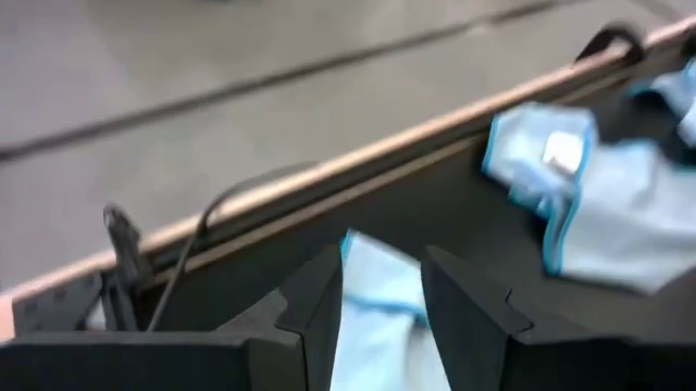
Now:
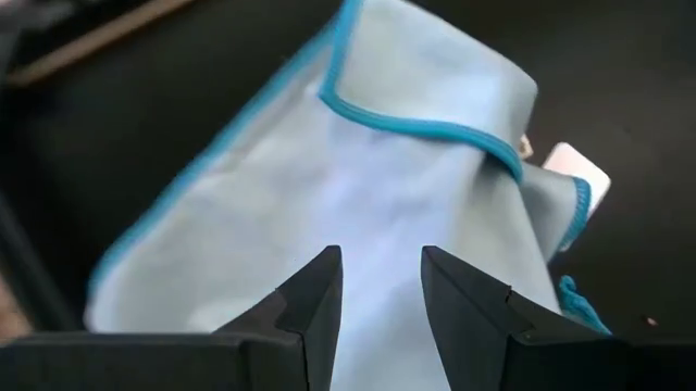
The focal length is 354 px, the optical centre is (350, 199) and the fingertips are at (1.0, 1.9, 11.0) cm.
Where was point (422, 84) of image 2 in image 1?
[382, 278]
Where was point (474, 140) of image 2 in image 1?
[410, 309]
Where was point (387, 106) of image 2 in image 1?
[367, 292]
